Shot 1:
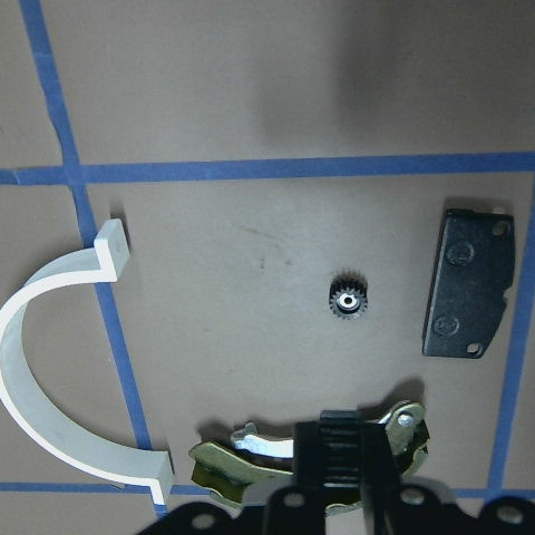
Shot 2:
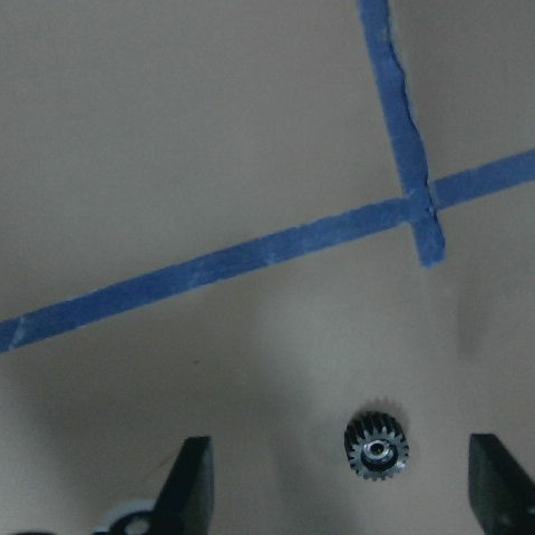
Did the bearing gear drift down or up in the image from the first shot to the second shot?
Down
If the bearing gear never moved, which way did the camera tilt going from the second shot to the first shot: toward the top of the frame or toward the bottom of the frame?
Toward the bottom of the frame
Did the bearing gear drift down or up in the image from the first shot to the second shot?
Down
